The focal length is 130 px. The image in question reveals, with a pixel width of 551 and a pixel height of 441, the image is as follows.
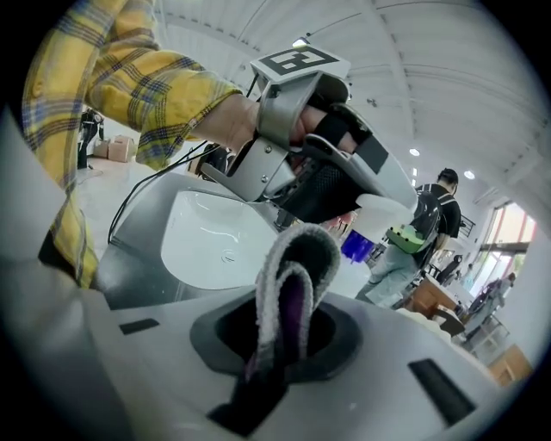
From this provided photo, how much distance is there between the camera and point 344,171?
103 millimetres

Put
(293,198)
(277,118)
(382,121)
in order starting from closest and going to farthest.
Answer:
(277,118)
(293,198)
(382,121)

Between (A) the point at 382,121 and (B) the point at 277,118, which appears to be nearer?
(B) the point at 277,118

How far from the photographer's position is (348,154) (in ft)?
0.311

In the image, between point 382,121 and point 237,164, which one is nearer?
point 237,164

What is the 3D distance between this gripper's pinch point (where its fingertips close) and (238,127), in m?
0.150

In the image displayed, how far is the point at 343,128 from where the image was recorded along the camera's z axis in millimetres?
94

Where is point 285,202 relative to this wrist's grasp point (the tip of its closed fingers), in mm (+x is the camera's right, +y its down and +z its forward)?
(13, -72, 26)

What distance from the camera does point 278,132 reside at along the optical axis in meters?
0.097

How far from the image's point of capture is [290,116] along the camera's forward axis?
9.1 centimetres

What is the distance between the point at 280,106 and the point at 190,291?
0.724 ft

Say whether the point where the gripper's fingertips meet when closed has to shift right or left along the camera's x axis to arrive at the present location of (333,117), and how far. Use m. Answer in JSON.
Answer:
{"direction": "right", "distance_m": 0.056}

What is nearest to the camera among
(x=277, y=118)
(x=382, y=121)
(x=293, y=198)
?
(x=277, y=118)

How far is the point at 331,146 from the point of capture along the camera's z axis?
0.096m

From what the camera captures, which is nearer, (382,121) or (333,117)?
(333,117)

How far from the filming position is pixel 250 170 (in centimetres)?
10.9

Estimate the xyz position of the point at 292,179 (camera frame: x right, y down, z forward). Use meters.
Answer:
(0.011, -0.036, 0.109)

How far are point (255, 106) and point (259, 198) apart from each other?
0.314 feet

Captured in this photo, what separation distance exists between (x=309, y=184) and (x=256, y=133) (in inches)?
2.70

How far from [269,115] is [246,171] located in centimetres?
5.3

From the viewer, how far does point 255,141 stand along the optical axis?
0.342 feet

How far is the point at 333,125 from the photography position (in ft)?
0.312

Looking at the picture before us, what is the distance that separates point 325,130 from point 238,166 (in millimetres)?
83

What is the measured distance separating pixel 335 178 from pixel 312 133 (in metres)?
0.044

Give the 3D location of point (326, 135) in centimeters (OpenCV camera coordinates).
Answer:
(4.1, -7.4, 9.7)

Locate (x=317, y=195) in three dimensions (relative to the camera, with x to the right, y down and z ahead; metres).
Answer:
(0.037, -0.025, 0.123)
